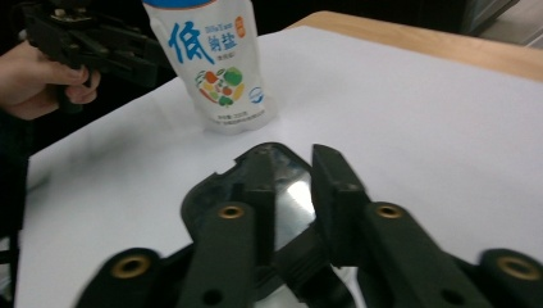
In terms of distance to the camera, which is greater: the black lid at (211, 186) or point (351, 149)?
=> Point (351, 149).
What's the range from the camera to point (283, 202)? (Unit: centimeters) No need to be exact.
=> 14 cm.
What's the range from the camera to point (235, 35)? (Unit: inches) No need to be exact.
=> 10 in.
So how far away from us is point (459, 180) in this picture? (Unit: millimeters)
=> 215 mm.
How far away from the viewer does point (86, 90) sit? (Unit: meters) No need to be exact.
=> 0.31 m.
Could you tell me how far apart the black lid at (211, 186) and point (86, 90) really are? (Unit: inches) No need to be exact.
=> 10 in.
